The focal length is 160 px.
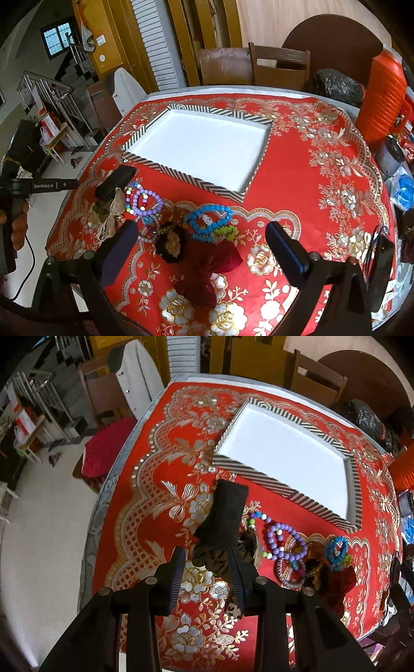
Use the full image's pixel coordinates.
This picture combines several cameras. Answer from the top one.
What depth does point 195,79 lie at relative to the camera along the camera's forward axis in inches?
40.88

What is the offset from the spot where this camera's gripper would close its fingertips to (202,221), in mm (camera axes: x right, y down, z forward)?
(3, 39, 130)

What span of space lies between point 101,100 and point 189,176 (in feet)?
3.772

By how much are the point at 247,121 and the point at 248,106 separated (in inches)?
4.73

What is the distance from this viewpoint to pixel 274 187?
0.277 metres

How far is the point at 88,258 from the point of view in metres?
0.062

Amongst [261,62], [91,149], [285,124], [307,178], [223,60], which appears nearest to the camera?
[307,178]

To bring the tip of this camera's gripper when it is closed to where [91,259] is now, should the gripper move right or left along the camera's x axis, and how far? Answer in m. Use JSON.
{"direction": "left", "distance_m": 0.059}

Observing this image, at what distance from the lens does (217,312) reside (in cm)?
16.6

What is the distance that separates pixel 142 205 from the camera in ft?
0.989

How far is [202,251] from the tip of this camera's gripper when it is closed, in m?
0.127

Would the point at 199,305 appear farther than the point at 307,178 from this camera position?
No

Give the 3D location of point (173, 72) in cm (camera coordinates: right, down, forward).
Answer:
(-20.4, -80.8, 102.0)

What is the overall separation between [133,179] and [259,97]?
0.500m

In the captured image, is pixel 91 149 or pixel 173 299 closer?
pixel 173 299

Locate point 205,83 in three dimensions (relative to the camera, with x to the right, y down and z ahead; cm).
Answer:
(3.8, -66.5, 99.2)

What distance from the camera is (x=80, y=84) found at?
7.416ft

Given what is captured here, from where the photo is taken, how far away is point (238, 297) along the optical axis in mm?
177

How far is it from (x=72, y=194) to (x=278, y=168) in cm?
55.5

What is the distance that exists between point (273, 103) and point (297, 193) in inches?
13.93

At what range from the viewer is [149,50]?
86.5 cm

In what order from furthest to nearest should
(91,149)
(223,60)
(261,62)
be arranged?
(91,149) > (223,60) > (261,62)

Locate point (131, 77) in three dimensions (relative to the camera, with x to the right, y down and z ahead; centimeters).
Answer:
(-46.4, -67.3, 84.8)

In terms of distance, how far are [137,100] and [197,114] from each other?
2.403ft

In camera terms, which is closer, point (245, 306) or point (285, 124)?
point (245, 306)

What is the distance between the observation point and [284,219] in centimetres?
23.7

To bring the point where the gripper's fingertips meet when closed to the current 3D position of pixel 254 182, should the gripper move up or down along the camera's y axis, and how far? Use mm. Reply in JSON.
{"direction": "up", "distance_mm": 26}
